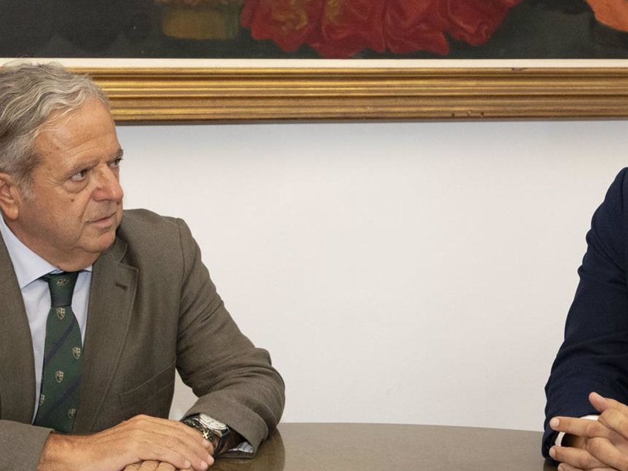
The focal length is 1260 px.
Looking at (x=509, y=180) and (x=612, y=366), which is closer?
(x=612, y=366)

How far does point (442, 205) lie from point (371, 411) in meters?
0.65

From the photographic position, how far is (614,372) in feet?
8.74

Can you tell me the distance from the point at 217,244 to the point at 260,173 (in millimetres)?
232

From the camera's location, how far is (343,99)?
3490 millimetres

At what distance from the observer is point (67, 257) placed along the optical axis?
8.64 ft

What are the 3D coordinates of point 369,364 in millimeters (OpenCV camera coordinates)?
(167, 386, 3737)

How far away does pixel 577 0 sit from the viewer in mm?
3699

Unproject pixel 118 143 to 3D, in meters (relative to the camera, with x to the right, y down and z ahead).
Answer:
(-0.41, -0.19, 2.67)

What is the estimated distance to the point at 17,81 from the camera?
259cm

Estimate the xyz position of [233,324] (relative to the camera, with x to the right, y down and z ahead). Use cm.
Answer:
(-18, 20, 280)

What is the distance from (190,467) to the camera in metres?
2.19

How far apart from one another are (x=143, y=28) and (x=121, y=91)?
176 millimetres

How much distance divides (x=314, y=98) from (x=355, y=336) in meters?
0.73

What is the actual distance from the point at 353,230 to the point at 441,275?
1.04 ft

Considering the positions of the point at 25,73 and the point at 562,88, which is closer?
the point at 25,73

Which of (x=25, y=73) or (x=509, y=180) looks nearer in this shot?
(x=25, y=73)

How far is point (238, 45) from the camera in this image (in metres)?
3.40

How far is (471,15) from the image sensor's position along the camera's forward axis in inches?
142

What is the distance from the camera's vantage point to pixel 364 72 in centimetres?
350

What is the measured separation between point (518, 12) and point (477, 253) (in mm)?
726
